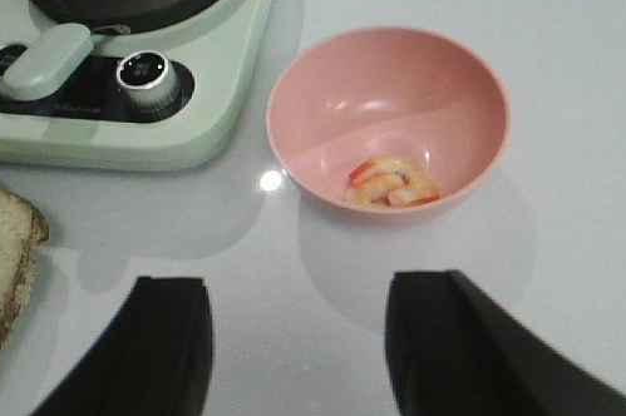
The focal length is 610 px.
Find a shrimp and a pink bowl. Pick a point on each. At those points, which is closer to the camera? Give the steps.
Shrimp: pixel (384, 181), depth ≈ 35.1 cm
Pink bowl: pixel (373, 90), depth ≈ 39.2 cm
Compare the depths: 35.1 < 39.2
Answer: shrimp
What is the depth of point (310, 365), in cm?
32.4
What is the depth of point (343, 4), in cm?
47.5
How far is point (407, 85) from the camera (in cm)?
38.7
